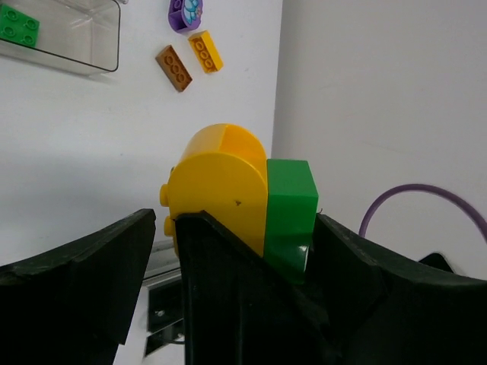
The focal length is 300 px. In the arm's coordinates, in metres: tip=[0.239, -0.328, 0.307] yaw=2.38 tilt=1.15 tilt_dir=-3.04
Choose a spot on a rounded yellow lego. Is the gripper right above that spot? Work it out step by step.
Rounded yellow lego: pixel (217, 179)
Going straight down, the gripper lands at: (10, 181)
Offset right in the picture ≈ -0.033 m (measured in the arm's xy plane; from this camera angle, the point appears right of the landing spot)
Offset up in the picture ≈ 0.023 m
Picture right, in the arm's axes = (cos(yaw), sin(yaw)) = (cos(2.38), sin(2.38)) = (-0.724, 0.690)
Picture up, in the arm's axes = (-sin(yaw), cos(yaw)) = (-0.690, -0.724)
Move = offset right × picture right + offset up × picture up = -0.033 × (-0.724, 0.690) + 0.023 × (-0.690, -0.724) = (0.008, -0.039) m
New position = tip + move = (0.239, -0.328) + (0.008, -0.039) = (0.247, -0.367) m
Distance to move = √(0.008² + (-0.039)²) = 0.040 m
Lined up (within 0.02 m)? 0.040 ≥ 0.02, so no
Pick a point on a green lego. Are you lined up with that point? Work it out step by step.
Green lego: pixel (291, 201)
Going straight down, the gripper lands at: (10, 181)
Offset right in the picture ≈ -0.017 m (measured in the arm's xy plane; from this camera angle, the point appears right of the landing spot)
Offset up in the picture ≈ 0.015 m (measured in the arm's xy plane; from this camera angle, the point appears below the landing spot)
Picture right, in the arm's axes = (cos(yaw), sin(yaw)) = (cos(2.38), sin(2.38)) = (-0.724, 0.690)
Picture up, in the arm's axes = (-sin(yaw), cos(yaw)) = (-0.690, -0.724)
Move = offset right × picture right + offset up × picture up = -0.017 × (-0.724, 0.690) + 0.015 × (-0.690, -0.724) = (0.002, -0.023) m
New position = tip + move = (0.239, -0.328) + (0.002, -0.023) = (0.241, -0.351) m
Distance to move = √(0.002² + (-0.023)²) = 0.023 m
Lined up (within 0.02 m)? 0.023 ≥ 0.02, so no
